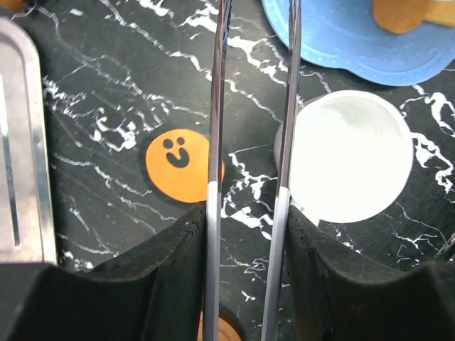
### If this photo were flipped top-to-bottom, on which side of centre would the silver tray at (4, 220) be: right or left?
Left.

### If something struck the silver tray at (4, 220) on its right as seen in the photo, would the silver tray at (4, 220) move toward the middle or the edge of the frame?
The edge.

